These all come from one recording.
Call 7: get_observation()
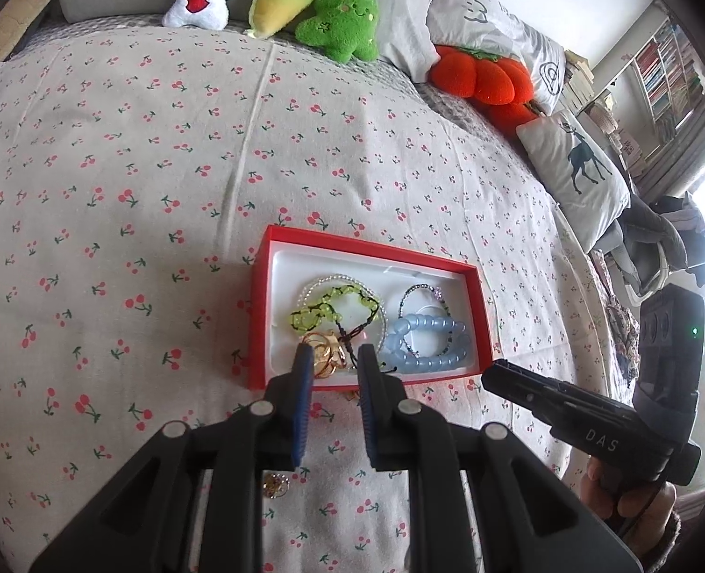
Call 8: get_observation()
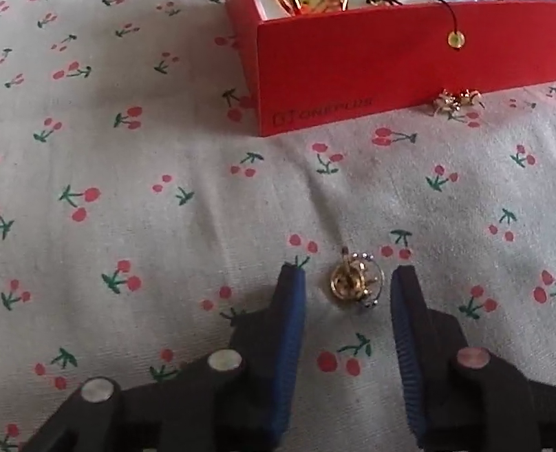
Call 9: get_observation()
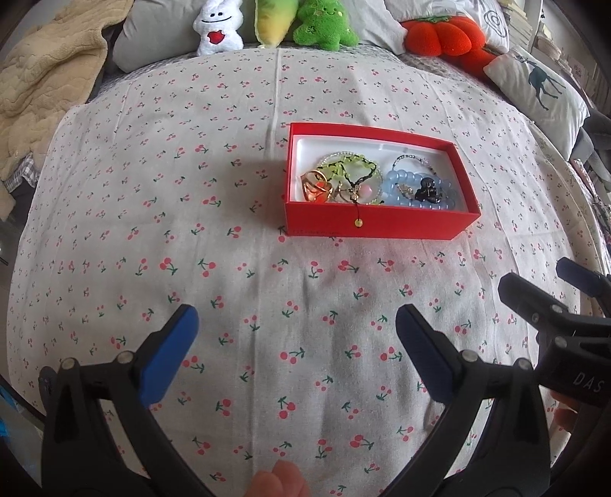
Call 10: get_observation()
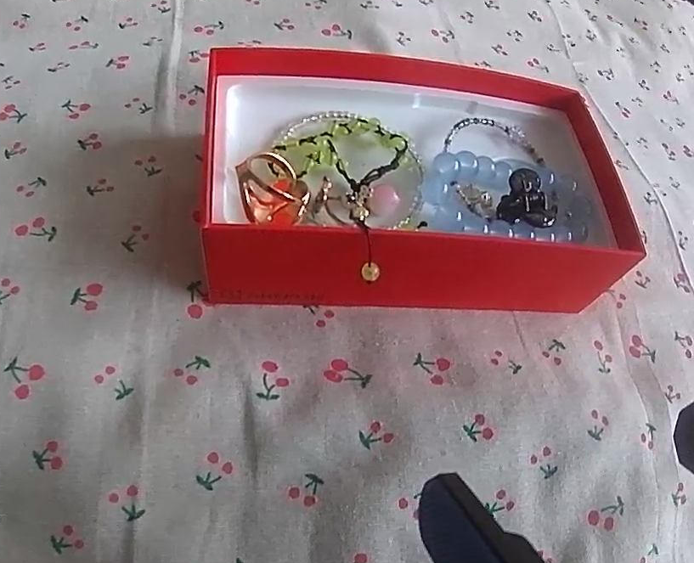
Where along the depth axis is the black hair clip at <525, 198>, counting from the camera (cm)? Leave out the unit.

20.0

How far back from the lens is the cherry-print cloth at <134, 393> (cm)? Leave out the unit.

17.0

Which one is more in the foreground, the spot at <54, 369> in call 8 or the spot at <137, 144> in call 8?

spot at <54, 369> in call 8

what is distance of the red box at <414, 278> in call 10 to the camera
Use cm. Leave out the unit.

19.8

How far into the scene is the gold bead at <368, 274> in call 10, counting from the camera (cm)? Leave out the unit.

18.8

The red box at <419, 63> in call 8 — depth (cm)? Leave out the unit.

14.4

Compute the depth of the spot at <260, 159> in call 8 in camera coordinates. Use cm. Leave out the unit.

15.3

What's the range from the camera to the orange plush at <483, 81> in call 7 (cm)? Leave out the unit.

53.2

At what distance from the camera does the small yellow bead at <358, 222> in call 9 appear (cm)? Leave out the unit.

18.4

